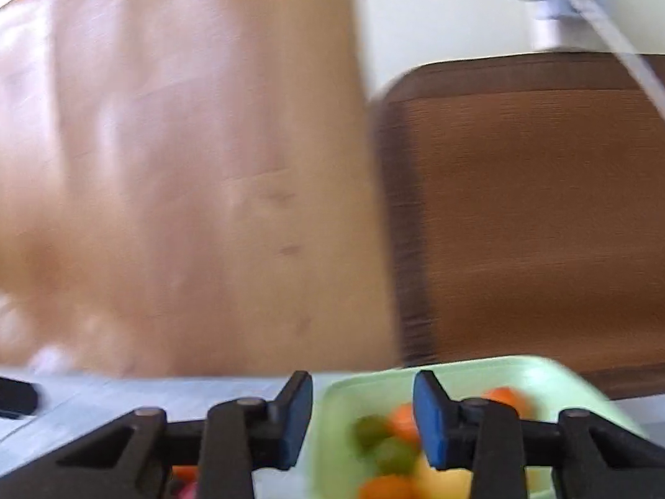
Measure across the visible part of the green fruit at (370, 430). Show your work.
Physical size: about 2.7 cm
Endpoints: (354, 441), (387, 419)
Size in the image = sqrt((387 - 354)^2 + (441 - 419)^2) = 40 px
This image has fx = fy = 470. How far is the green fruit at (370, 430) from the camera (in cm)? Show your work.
Depth = focal length * physical size / size in the image = 470 * 2.7 / 40 = 31.7 cm
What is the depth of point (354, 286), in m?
0.470
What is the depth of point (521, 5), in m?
0.382
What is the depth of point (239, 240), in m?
0.487
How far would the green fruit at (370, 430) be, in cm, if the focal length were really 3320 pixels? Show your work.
Depth = focal length * physical size / size in the image = 3320 * 2.7 / 40 = 224.1 cm
